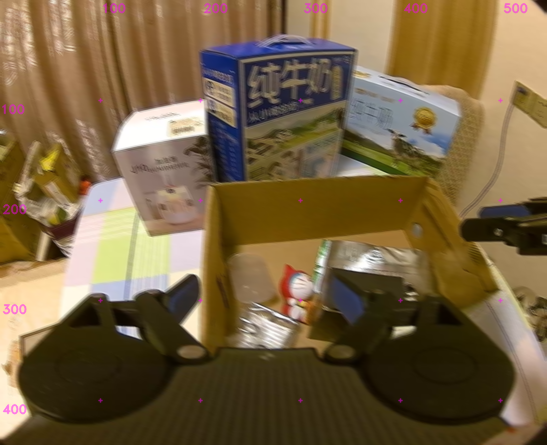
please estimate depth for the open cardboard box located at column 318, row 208 approx. 0.362 meters
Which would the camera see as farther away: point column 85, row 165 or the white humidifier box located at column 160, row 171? point column 85, row 165
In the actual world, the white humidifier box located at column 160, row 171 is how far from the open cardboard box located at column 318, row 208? approx. 0.229 meters
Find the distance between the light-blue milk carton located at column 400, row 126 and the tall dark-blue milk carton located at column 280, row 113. approx. 0.302 meters
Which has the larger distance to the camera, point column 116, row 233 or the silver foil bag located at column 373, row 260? point column 116, row 233
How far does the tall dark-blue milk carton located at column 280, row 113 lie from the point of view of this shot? approx. 0.321 meters
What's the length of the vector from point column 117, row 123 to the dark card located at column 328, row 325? approx. 1.401 meters
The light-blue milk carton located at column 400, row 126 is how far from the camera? approx. 0.460 meters
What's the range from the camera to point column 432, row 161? approx. 0.456 meters
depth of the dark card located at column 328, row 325 approx. 0.234 meters
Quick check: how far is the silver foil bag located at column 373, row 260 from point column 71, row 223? approx. 0.965 meters
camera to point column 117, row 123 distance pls approx. 1.144 meters
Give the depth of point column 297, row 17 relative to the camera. approx. 0.860 meters
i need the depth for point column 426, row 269 approx. 0.314 meters
